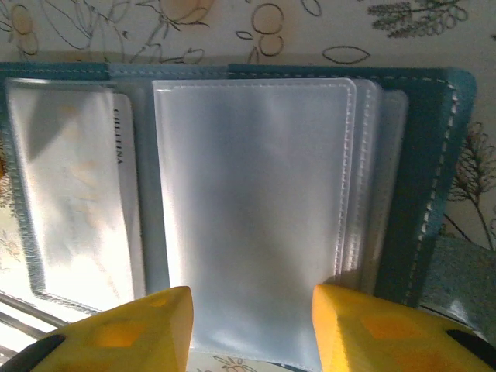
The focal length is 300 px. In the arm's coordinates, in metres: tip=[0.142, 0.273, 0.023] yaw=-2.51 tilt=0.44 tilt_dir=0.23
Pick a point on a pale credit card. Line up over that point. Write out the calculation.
Pale credit card: at (77, 201)
Going straight down, the gripper lands at: (259, 292)
Error right in the image: about -0.072 m
Error up in the image: about 0.023 m
Image right, in the arm's axes = (cos(yaw), sin(yaw)) = (cos(-2.51), sin(-2.51)) = (-0.807, -0.590)
Image up, in the arm's axes = (-sin(yaw), cos(yaw)) = (0.590, -0.807)
Move = error right * image right + error up * image up = -0.072 * (-0.807, -0.590) + 0.023 * (0.590, -0.807) = (0.072, 0.024) m
Goal = tip + move = (0.142, 0.273) + (0.072, 0.024) = (0.214, 0.297) m
Distance to move = sqrt(0.072^2 + 0.024^2) = 0.076 m
Lined up already (within 0.02 m)? 0.076 >= 0.02, so no
